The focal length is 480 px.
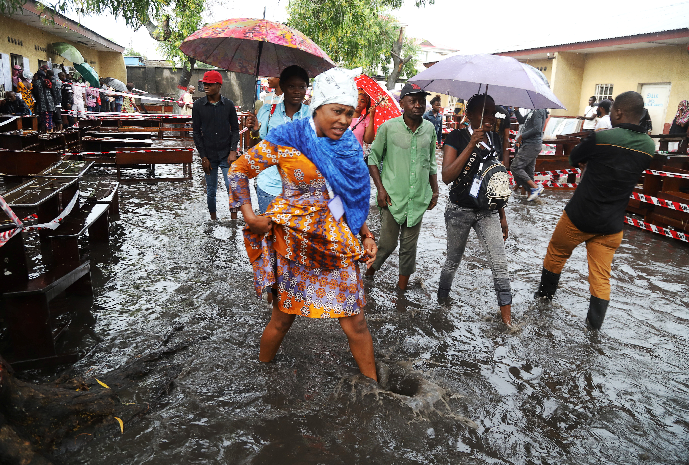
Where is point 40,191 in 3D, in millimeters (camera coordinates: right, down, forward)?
(-2507, -336, 3984)

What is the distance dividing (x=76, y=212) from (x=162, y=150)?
4682 mm

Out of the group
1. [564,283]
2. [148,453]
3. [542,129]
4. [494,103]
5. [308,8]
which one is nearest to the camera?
[148,453]

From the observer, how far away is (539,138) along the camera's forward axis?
31.2 feet

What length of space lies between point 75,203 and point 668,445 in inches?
214

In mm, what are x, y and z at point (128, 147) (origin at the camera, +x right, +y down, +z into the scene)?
(-5055, -2005, 11336)

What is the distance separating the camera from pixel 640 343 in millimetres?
4047

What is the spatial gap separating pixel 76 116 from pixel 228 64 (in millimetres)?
12251

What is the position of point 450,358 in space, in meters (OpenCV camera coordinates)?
(0.80, 0.95, 3.65)

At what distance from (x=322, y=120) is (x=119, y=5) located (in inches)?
175

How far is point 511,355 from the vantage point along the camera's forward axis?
3.73 m

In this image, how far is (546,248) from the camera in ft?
22.1

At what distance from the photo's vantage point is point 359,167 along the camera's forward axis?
2.78 metres

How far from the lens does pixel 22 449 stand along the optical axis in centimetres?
201

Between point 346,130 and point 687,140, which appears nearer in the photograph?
point 346,130

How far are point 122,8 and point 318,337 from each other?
4.76 m

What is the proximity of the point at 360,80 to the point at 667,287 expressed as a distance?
4.31 meters

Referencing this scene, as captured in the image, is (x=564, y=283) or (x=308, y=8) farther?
(x=308, y=8)

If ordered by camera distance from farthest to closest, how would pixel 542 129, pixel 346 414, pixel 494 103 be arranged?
pixel 542 129
pixel 494 103
pixel 346 414

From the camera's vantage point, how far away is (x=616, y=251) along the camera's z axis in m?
6.44

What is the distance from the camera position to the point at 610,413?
9.99ft

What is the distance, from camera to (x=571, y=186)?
11344 millimetres

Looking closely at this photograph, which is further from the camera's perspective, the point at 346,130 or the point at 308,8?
the point at 308,8
